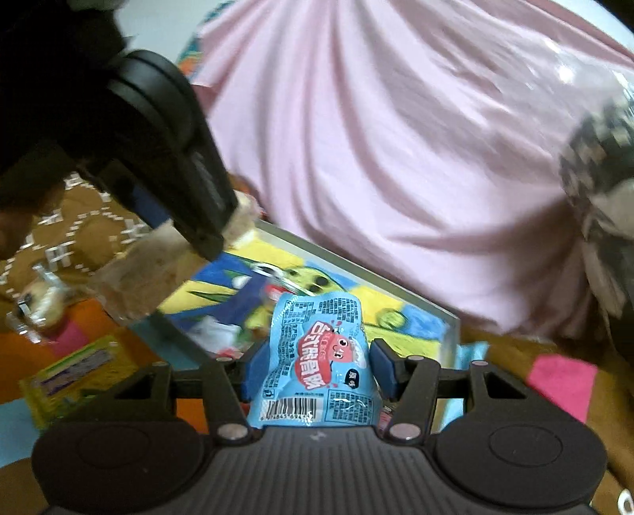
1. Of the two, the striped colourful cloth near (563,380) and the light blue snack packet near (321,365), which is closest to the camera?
the light blue snack packet
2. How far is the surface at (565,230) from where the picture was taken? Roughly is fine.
about 40 cm
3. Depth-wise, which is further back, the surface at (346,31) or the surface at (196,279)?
the surface at (346,31)
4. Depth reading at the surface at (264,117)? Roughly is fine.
about 49 cm
